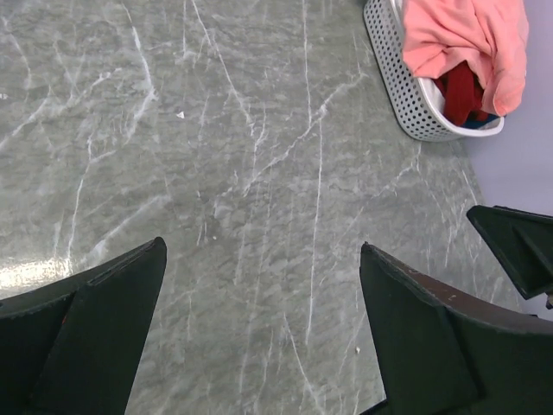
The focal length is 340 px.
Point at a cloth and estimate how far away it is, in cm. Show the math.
Position in the image: (448, 32)
Edges: (403, 57), (525, 57)
Apparent size = 525 - 403 = 122 px
True size ≈ 19.3 cm
Distance = focal length × true size / apparent size = 340 × 19.3 / 122 = 53.8 cm
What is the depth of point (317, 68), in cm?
56.2
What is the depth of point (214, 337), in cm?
36.9
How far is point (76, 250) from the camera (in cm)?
32.9
